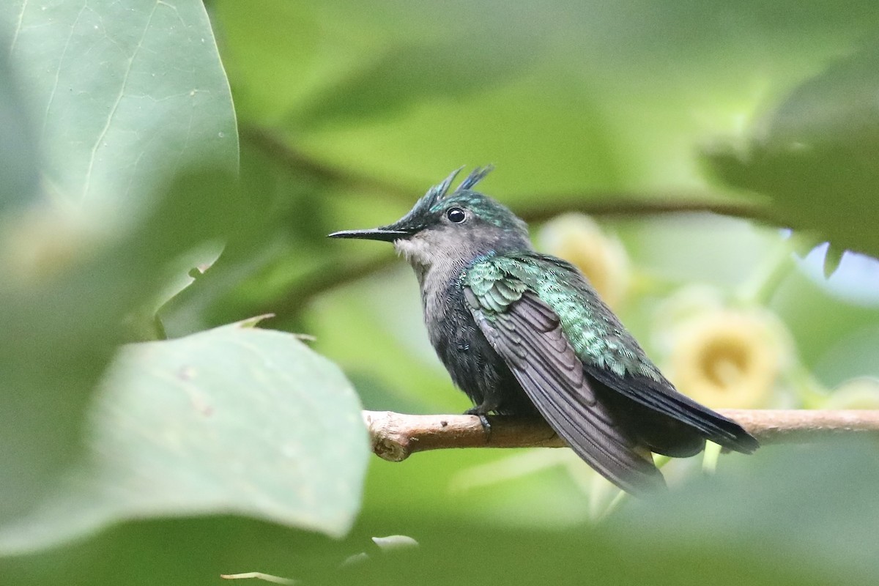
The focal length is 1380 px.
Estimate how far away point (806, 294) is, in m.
0.286
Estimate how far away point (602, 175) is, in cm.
26.2
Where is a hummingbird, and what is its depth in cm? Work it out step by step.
Pixel: (543, 338)
Edges: (406, 215), (694, 454)
Apparent size = sqrt((694 - 406)^2 + (454 - 215)^2) = 374 px
Actual size ≈ 6.6 cm
Depth = focal length * actual size / apparent size = 1380 * 6.6 / 374 = 24.4 cm
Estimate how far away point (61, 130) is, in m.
0.170
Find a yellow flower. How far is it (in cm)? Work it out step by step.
Pixel: (729, 357)
Edges: (669, 366), (790, 349)
Apparent size = sqrt((790 - 669)^2 + (366 - 349)^2) = 122 px
Actual size ≈ 2.1 cm
Depth = focal length * actual size / apparent size = 1380 * 2.1 / 122 = 23.8 cm
